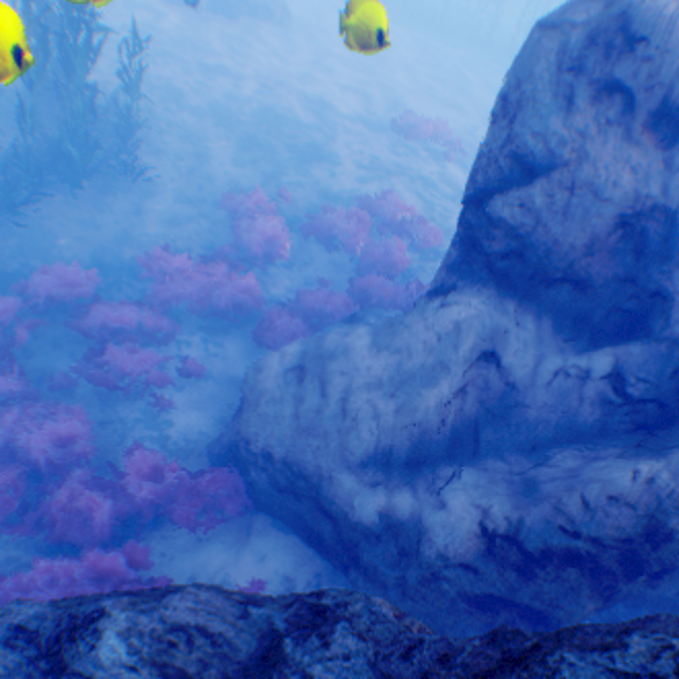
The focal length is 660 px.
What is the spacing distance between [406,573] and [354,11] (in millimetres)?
6113

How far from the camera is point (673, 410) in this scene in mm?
7537

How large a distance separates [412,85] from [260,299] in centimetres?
1943

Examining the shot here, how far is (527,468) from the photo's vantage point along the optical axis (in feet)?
25.5

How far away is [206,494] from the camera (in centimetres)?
1024

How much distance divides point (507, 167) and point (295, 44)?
23578 millimetres

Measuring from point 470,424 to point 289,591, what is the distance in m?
4.25

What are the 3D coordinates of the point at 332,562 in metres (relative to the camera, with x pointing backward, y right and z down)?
(-8.90, -0.08, 3.12)

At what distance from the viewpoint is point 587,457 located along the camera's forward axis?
23.8 ft

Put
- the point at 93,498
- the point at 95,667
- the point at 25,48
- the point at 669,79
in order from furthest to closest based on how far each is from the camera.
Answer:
the point at 93,498 > the point at 669,79 > the point at 25,48 > the point at 95,667

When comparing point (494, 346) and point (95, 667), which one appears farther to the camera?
point (494, 346)

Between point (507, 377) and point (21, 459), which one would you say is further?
point (21, 459)

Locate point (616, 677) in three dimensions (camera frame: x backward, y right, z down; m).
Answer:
(-2.59, 1.23, 1.50)

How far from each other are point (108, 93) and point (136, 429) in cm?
1124

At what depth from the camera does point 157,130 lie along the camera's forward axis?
1914 centimetres

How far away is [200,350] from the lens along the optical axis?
13436 millimetres

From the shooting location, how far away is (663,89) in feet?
26.0

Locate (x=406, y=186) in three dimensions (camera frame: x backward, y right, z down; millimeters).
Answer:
(-19871, 2072, -4292)

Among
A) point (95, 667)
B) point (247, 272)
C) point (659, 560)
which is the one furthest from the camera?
point (247, 272)

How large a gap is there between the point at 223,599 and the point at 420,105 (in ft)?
85.8

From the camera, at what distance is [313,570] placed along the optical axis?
29.0 feet

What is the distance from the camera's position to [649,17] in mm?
7634
